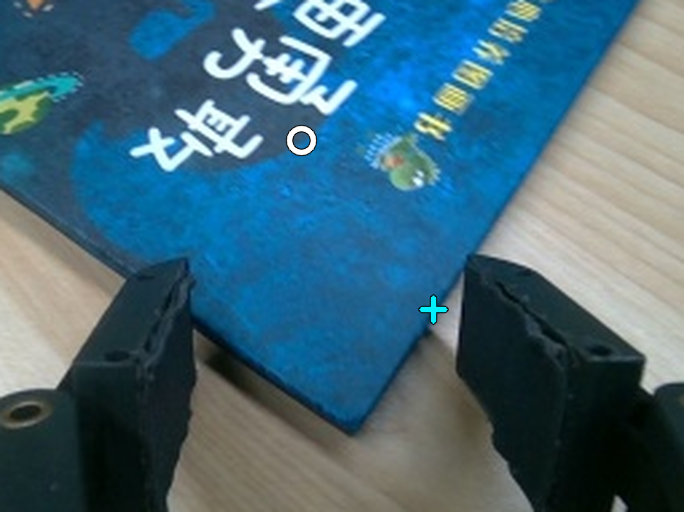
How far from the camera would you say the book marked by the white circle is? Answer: 0.120 metres
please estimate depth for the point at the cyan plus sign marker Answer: 0.100 metres
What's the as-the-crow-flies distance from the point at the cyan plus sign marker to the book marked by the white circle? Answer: 0.045 metres
